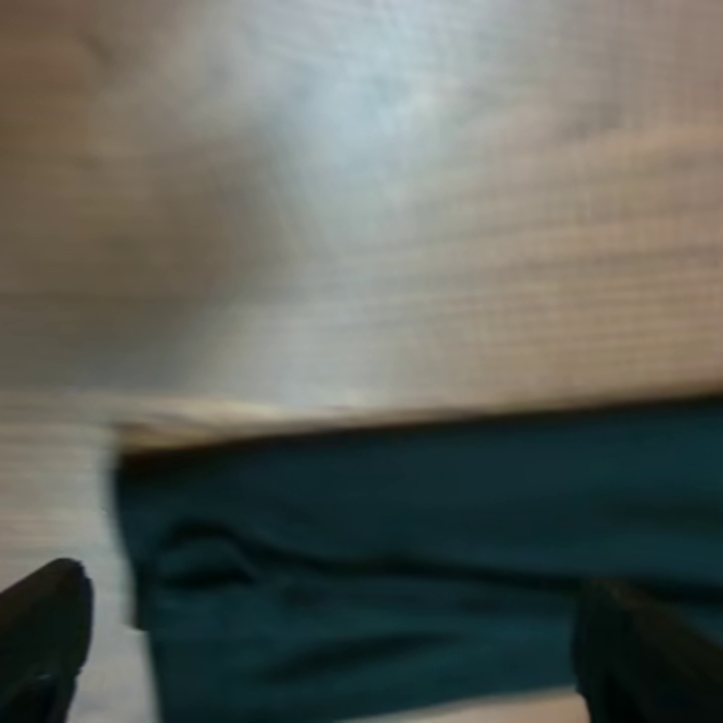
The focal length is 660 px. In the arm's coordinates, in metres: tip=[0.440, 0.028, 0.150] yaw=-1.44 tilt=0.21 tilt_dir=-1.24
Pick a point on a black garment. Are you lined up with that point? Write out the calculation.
Black garment: at (366, 561)
Going straight down, the gripper lands at: (246, 279)
Gap right in the picture: about 0.050 m
Gap up in the picture: about -0.138 m
Picture right, in the arm's axes = (cos(yaw), sin(yaw)) = (cos(-1.44), sin(-1.44)) = (0.130, -0.991)
Picture up, in the arm's axes = (-sin(yaw), cos(yaw)) = (0.991, 0.130)
Move = gap right * picture right + gap up * picture up = 0.050 * (0.130, -0.991) + (-0.138) * (0.991, 0.130) = (-0.130, -0.067) m
Target = tip + move = (0.440, 0.028) + (-0.130, -0.067) = (0.310, -0.039) m
Length of the move = sqrt((-0.130)^2 + (-0.067)^2) = 0.146 m
Lined up (within 0.02 m)? 0.146 >= 0.02, so no
